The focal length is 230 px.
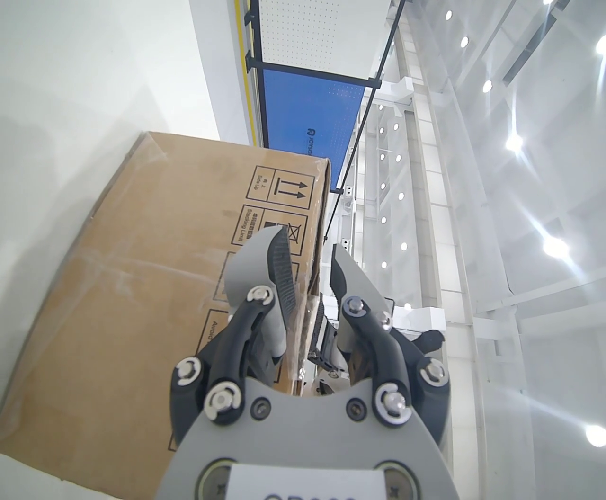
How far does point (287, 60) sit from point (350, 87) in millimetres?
584

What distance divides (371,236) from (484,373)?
252.96 inches

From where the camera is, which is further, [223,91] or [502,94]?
[502,94]

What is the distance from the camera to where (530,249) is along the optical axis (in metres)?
6.278

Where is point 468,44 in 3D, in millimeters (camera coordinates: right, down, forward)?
(6176, -7978, 7938)

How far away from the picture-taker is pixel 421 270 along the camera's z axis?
8.701 metres

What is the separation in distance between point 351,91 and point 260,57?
831 mm

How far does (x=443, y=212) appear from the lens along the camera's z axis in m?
8.757

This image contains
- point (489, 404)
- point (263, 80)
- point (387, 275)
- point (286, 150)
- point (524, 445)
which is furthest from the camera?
point (387, 275)

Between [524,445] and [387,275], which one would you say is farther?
[387,275]

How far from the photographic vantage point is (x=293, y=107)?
221.2cm

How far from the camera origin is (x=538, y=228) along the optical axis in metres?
6.106

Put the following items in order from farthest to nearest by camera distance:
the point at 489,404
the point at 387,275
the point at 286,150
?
the point at 387,275 > the point at 489,404 > the point at 286,150

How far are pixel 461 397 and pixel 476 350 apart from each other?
1.508 metres

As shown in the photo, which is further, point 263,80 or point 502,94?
point 502,94

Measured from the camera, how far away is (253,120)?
7.476 ft

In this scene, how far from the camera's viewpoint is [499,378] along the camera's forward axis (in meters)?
6.370

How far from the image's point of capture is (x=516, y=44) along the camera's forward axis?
240.22 inches

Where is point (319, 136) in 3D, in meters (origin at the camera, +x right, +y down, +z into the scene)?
(0.114, -1.260, 2.475)

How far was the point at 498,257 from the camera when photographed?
287.88 inches

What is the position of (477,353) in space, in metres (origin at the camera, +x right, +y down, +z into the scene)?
(5.328, 3.280, 6.903)

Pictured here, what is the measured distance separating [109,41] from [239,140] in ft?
7.070

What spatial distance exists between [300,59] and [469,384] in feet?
29.546
